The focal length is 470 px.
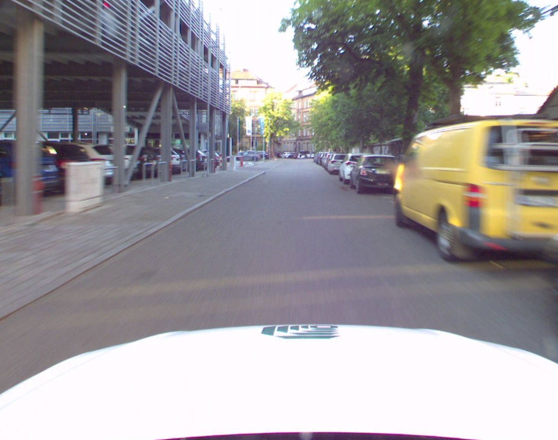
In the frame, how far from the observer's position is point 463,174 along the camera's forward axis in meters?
5.91

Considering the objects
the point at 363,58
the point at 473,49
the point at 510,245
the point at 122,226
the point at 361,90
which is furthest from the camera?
the point at 361,90

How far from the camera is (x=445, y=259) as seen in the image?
6670mm

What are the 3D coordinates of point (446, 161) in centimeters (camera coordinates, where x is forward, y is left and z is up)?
(665, -244, 86)

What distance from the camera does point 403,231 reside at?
887cm

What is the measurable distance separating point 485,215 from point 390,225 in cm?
369

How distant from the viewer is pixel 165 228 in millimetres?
9656

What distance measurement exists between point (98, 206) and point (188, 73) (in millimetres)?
12621

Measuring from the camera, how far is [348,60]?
2188 centimetres

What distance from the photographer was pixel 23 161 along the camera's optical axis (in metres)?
10.4

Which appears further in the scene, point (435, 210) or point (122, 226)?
point (122, 226)

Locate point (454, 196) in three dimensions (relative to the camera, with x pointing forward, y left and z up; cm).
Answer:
(618, -236, 32)

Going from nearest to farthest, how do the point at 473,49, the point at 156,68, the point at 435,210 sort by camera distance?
the point at 435,210 → the point at 473,49 → the point at 156,68

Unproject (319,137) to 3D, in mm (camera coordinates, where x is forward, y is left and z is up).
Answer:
(70575, -6360, 12598)

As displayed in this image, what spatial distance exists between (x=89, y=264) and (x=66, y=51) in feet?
36.9

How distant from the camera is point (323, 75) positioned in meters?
24.6

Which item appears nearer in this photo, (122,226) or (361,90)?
(122,226)

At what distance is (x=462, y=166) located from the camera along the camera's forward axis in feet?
19.6

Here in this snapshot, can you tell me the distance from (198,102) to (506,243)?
27.0 meters

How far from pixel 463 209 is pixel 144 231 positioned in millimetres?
5868

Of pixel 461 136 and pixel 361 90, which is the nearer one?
pixel 461 136

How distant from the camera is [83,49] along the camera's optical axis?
49.4 feet

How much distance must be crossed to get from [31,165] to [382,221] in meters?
7.66
